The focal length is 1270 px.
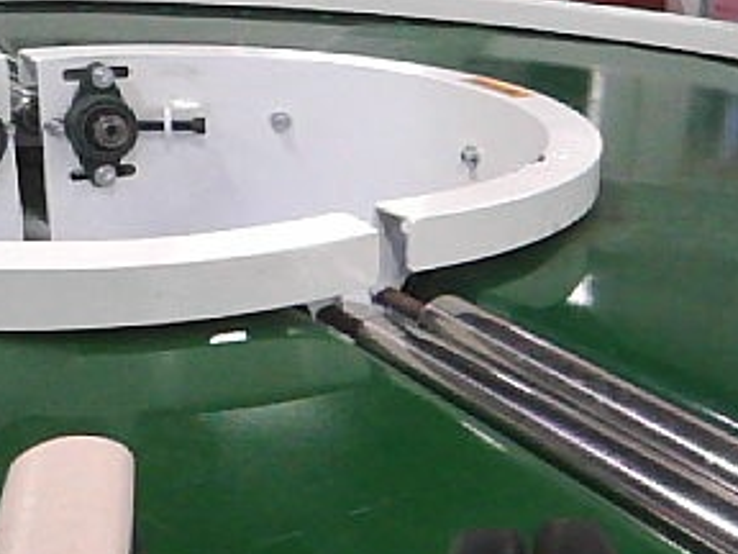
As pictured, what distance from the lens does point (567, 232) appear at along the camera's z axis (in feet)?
2.734

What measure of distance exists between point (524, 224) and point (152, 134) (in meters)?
0.508

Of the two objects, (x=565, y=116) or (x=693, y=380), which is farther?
(x=565, y=116)

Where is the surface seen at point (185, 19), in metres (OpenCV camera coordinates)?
(-0.225, -0.321, 1.630)

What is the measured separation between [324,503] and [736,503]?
0.536 ft

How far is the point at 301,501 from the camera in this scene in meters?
0.495

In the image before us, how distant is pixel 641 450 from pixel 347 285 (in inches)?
8.18

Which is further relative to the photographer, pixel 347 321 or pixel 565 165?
pixel 565 165

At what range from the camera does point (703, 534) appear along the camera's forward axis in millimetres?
470

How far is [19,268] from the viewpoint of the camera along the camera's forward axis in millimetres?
626

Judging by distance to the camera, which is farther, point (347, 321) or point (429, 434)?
point (347, 321)

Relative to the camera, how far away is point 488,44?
1539 millimetres

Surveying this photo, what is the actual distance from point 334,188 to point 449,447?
66.0 centimetres

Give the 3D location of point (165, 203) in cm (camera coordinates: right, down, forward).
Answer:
(-18.4, -6.7, 119.5)

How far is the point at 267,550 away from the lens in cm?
46.2

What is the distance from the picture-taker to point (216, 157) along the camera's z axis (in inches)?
46.81

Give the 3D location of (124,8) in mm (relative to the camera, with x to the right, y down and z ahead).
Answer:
(-306, -340, 1670)

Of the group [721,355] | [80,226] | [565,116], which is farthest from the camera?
[80,226]

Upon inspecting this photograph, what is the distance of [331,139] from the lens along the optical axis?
1171 millimetres

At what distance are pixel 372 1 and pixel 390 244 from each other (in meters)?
1.069

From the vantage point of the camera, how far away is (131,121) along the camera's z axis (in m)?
1.155

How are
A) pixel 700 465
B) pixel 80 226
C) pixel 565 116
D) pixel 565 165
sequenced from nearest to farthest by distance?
pixel 700 465 < pixel 565 165 < pixel 565 116 < pixel 80 226

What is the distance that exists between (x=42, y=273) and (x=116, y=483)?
25.5 centimetres
